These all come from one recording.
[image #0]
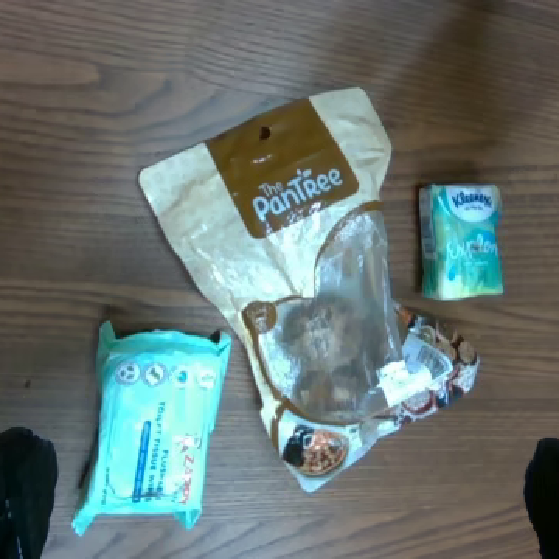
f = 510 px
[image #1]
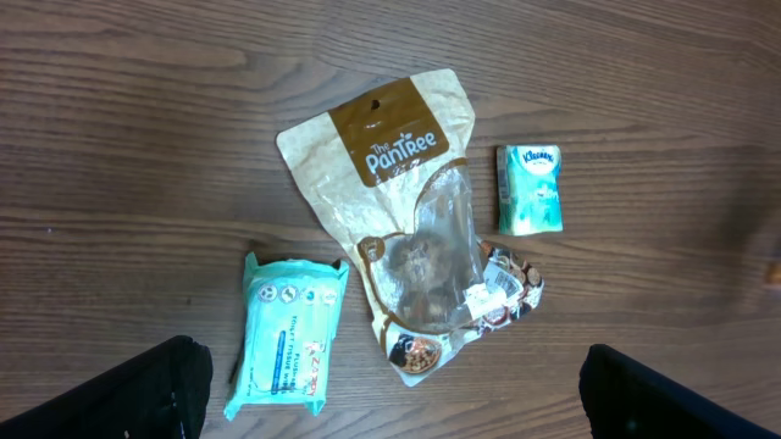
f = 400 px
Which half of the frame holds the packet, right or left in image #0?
Right

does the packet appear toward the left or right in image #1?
Right

